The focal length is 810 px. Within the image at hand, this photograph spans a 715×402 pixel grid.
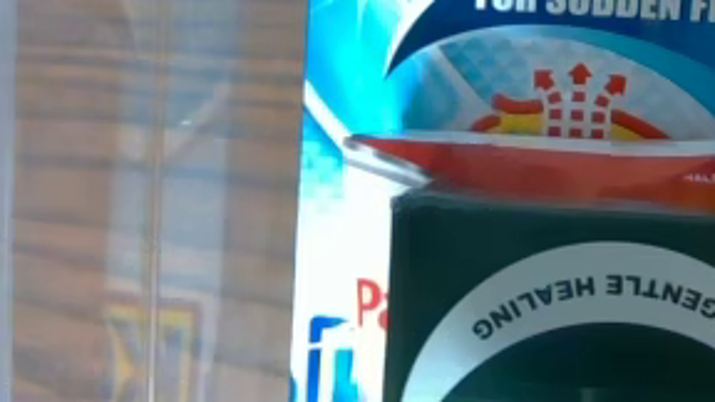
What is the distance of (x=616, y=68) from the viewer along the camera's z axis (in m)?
0.148

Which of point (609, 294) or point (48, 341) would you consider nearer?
point (609, 294)

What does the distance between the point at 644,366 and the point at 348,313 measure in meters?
0.073

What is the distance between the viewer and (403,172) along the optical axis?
0.157m

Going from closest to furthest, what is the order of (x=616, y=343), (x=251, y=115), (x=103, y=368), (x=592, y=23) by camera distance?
(x=616, y=343), (x=592, y=23), (x=251, y=115), (x=103, y=368)

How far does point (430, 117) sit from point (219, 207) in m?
0.077

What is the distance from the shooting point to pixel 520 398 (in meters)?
0.102

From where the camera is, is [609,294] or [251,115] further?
[251,115]

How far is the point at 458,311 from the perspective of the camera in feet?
0.346

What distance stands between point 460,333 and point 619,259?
0.075 feet

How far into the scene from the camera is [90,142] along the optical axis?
0.226 meters

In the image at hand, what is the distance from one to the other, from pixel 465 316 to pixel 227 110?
0.123m

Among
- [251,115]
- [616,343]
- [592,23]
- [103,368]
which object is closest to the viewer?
[616,343]

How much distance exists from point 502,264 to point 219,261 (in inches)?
4.95

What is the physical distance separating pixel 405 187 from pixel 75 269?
113mm

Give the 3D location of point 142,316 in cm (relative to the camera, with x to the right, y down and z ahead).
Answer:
(-5.4, 3.0, 22.7)

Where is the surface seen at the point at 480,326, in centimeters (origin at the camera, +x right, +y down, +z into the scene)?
(1.6, 1.6, 10.4)

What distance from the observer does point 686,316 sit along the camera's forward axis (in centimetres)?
9.5

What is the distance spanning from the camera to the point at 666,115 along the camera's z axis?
14.5 centimetres

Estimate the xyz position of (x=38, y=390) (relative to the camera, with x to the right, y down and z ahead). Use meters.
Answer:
(-0.084, 0.051, 0.239)

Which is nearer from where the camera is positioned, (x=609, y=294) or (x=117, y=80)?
(x=609, y=294)

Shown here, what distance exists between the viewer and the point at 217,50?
212 millimetres

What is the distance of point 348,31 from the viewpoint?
163 mm
